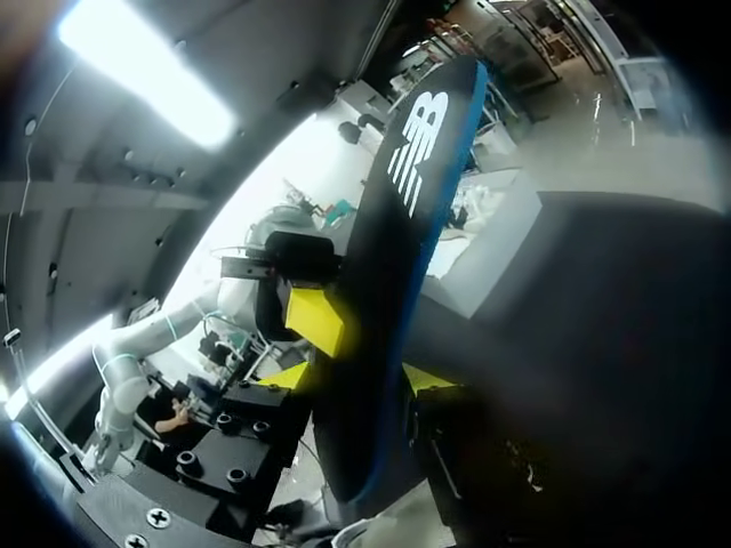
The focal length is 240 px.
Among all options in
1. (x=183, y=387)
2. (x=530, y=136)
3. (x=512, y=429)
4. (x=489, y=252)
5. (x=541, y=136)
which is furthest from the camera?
(x=183, y=387)

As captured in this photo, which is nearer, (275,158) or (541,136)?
(541,136)

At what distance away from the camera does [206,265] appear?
72.51 inches

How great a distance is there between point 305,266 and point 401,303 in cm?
13.0

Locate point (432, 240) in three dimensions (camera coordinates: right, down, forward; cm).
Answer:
(2.1, -1.0, 6.5)

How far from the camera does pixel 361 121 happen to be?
417.0 cm

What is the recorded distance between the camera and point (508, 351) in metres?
0.269

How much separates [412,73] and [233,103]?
300.5 centimetres

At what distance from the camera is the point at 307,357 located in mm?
1968

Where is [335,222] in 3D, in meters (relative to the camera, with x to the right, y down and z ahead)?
(-0.252, -0.608, 2.651)

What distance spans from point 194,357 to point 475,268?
17.994 feet

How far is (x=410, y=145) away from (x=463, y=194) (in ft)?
1.566

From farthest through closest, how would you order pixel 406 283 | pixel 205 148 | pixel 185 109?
pixel 205 148 → pixel 185 109 → pixel 406 283

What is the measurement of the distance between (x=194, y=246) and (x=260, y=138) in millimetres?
2610

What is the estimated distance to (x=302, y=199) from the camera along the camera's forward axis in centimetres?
162.0

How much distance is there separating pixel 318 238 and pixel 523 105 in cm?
389.5

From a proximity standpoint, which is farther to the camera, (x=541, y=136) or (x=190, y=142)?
(x=190, y=142)

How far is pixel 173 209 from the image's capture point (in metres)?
3.617

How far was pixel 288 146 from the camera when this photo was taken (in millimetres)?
4164

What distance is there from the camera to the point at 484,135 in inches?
90.39

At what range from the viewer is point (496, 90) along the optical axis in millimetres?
2057

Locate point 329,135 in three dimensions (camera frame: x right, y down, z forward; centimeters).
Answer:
(-56.6, -283.2, 423.6)

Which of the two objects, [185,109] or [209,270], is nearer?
[185,109]
